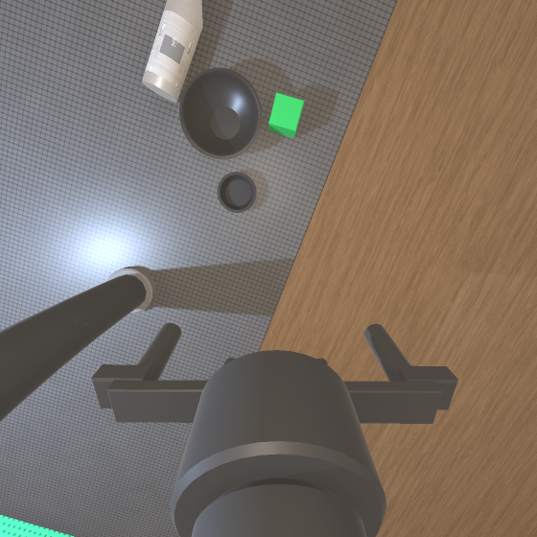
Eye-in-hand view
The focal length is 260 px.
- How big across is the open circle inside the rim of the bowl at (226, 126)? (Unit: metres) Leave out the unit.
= 0.121
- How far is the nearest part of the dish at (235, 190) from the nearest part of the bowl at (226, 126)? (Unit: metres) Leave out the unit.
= 0.023
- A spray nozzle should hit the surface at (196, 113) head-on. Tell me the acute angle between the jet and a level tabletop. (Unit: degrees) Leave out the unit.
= 49
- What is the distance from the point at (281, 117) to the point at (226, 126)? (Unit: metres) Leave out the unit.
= 0.102
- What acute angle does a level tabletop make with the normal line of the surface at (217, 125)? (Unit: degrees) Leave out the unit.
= 90
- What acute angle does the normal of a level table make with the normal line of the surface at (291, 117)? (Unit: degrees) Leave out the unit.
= 0
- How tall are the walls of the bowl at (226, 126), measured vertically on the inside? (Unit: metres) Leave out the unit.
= 0.041
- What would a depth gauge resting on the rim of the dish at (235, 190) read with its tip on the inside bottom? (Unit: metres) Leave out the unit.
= 0.013
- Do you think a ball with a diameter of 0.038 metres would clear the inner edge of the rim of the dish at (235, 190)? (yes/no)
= Yes.
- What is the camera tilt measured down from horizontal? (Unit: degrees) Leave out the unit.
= 78
